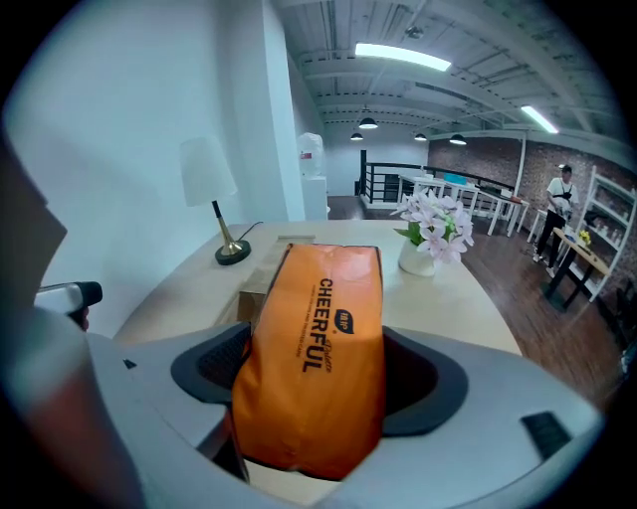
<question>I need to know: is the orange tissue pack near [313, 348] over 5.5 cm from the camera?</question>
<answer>yes</answer>
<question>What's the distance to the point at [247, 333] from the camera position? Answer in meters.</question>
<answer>Maybe 0.093 m.</answer>
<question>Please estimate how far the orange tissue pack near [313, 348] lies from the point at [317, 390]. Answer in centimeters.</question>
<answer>The distance is about 2.4 cm.</answer>
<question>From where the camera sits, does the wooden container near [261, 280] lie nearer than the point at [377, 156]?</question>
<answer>yes</answer>
